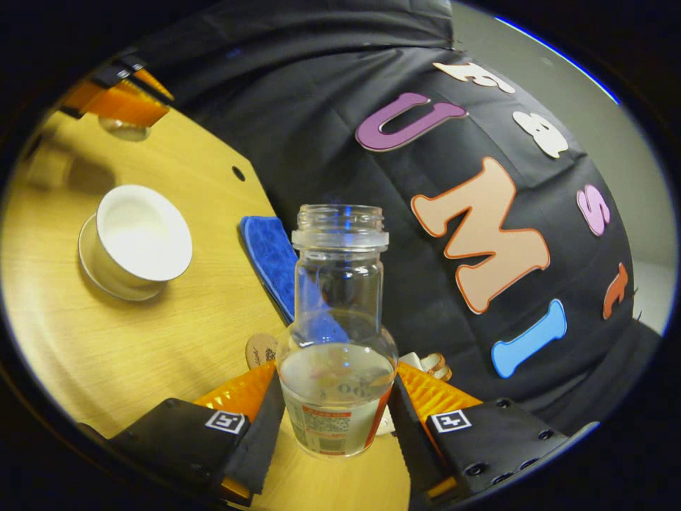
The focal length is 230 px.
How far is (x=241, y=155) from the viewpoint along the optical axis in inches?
25.49

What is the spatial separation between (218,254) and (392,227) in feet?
1.326

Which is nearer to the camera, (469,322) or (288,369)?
(288,369)

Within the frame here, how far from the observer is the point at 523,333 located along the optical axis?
443 millimetres

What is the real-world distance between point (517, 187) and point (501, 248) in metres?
0.219

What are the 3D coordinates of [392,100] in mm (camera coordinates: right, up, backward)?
(158, 536, -521)

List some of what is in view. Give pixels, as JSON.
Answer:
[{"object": "water bottle", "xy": [338, 355]}]

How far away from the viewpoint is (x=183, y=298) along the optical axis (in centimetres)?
19.5

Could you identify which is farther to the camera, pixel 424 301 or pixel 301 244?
pixel 424 301

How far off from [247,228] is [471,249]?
50.9cm

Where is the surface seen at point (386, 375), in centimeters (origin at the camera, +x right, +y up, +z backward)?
(2.1, -6.2, -8.9)

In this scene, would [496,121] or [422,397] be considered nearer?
[422,397]

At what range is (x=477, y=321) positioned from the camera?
0.484 m

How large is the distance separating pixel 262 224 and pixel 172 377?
1.276 feet

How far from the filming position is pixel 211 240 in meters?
0.299

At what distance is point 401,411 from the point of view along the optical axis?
80 millimetres

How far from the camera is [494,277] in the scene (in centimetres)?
47.9

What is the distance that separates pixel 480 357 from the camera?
0.471m
